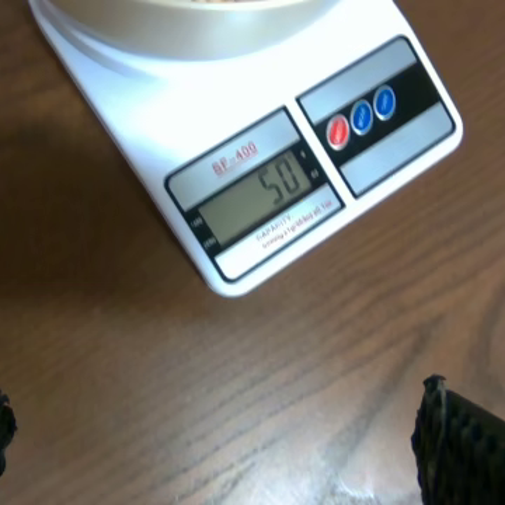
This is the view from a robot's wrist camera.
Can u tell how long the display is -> 0.051 m
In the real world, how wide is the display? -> 0.021 m
